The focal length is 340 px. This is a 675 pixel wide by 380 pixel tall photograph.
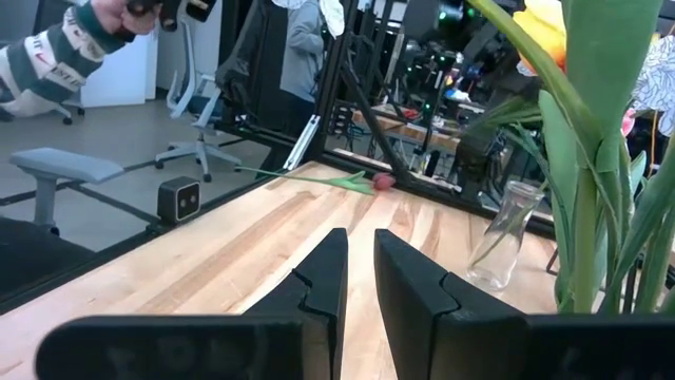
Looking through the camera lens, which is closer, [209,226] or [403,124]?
[209,226]

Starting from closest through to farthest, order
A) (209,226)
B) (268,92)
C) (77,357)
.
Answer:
(77,357), (209,226), (268,92)

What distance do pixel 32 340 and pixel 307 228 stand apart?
320mm

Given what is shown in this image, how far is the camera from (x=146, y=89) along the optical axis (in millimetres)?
3740

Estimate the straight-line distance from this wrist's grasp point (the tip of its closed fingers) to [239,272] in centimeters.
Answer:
29.9

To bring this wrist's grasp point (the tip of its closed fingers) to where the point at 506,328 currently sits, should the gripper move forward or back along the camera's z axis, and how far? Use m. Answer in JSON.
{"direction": "back", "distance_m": 0.068}

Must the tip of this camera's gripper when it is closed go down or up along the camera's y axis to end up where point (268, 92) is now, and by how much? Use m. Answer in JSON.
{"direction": "up", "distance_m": 0.278}

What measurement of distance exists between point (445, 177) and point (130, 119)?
353.7 cm

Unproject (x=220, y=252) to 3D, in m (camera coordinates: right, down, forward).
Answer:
(-0.134, 0.076, 0.402)

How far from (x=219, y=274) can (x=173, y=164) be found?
8.592ft

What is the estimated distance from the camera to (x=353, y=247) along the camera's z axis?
486mm

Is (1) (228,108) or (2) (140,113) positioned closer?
(1) (228,108)

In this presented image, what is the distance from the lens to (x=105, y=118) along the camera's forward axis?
10.782 ft

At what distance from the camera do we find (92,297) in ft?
0.973

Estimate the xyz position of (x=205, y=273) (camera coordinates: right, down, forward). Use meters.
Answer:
(-0.137, 0.090, 0.360)

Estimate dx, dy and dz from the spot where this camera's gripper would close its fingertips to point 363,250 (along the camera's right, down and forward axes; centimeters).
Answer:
(2.9, 6.9, 37.4)

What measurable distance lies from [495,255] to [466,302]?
0.457 meters

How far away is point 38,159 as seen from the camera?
1.854ft

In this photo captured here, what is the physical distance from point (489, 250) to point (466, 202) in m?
0.279

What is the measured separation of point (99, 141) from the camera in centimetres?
273.3

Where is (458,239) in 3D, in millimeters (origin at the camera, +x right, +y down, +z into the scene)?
(216, 89, 599)

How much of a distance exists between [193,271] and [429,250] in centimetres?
34.2

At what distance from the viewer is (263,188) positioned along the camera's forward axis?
0.602 meters

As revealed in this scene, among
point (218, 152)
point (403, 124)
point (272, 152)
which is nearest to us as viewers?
point (272, 152)

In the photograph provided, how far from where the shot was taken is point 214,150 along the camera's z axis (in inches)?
116.59

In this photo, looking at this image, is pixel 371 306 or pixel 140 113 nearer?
pixel 371 306

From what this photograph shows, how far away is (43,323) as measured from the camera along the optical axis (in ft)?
0.863
